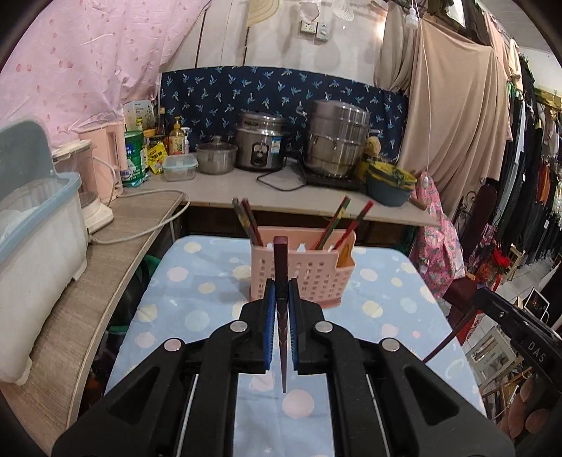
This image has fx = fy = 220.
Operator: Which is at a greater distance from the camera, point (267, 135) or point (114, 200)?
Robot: point (267, 135)
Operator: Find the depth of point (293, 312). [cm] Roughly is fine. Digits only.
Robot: 9
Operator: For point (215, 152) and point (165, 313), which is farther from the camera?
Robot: point (215, 152)
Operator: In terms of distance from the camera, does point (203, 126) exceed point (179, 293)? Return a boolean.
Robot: True
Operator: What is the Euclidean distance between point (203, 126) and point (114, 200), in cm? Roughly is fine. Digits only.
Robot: 74
